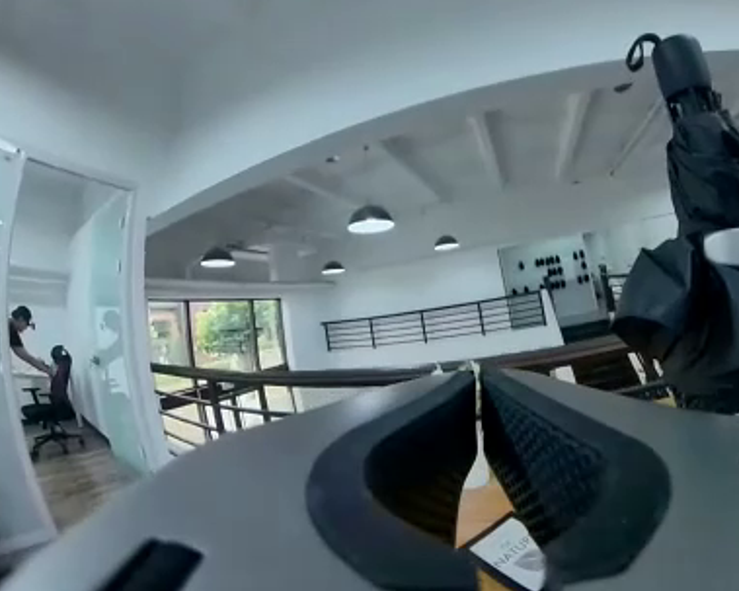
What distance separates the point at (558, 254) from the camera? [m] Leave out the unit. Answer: 7.11
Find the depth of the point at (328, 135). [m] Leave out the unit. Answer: 1.39
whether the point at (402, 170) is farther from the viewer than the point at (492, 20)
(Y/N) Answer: Y
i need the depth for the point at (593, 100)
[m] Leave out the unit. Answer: 2.71
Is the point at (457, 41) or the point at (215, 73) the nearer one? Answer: point at (457, 41)
